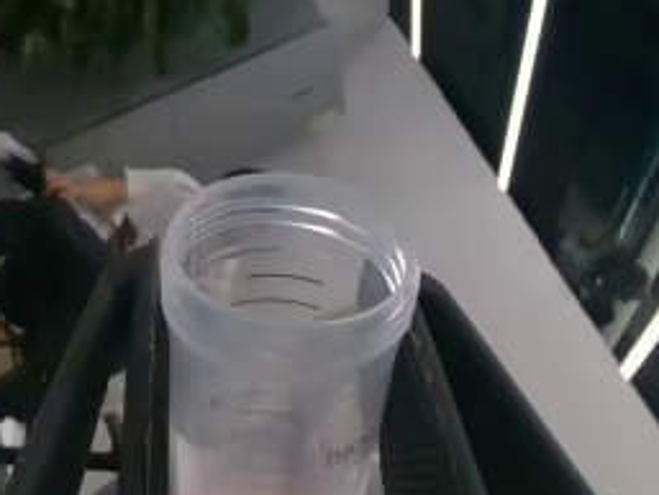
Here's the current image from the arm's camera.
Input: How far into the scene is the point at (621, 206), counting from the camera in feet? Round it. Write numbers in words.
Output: sixteen feet
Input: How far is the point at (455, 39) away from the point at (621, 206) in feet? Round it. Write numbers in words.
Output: five feet
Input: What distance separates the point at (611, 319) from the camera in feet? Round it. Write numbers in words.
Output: eighteen feet
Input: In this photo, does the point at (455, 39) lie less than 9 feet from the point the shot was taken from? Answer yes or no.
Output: no
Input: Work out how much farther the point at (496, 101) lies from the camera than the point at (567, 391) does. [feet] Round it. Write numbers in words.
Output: seven feet
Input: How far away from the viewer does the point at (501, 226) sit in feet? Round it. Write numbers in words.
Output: thirteen feet
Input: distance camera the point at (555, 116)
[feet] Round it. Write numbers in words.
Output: eighteen feet
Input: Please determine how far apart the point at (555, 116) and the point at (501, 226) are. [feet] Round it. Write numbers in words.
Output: six feet
